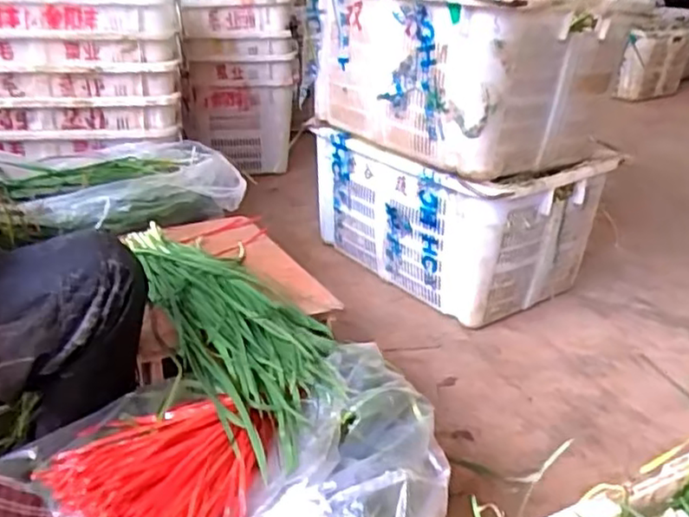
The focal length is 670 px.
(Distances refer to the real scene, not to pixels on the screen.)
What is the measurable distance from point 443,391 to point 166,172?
0.726 metres

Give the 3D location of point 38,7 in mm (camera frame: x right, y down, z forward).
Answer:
(-670, -550, 1422)

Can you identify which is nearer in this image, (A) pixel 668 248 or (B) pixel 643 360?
(B) pixel 643 360

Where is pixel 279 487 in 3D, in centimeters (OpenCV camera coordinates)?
(-7.6, 26.7, 77.6)

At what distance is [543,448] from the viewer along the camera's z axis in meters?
1.240

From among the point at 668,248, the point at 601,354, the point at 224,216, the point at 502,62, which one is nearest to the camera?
the point at 502,62

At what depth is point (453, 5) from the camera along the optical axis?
3.924 feet

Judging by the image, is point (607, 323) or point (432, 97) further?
point (607, 323)

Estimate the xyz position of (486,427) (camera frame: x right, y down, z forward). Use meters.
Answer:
(0.267, 0.318, 1.272)

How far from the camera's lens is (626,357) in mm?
1519

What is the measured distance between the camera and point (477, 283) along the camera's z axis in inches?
58.34

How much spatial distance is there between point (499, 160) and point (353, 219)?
44.8cm

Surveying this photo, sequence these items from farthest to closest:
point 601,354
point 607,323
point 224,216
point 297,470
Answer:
point 607,323
point 601,354
point 224,216
point 297,470

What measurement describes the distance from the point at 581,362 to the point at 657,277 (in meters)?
0.597

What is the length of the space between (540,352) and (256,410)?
867mm

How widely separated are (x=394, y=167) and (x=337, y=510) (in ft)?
2.954

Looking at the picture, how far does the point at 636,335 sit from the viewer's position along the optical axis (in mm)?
1633

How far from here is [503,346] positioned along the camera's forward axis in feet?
5.036

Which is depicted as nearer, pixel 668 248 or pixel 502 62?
pixel 502 62

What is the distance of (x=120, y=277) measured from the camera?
79.9cm

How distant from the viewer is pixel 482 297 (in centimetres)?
150.0

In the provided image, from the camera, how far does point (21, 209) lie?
120.3 cm

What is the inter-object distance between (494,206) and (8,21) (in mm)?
1129
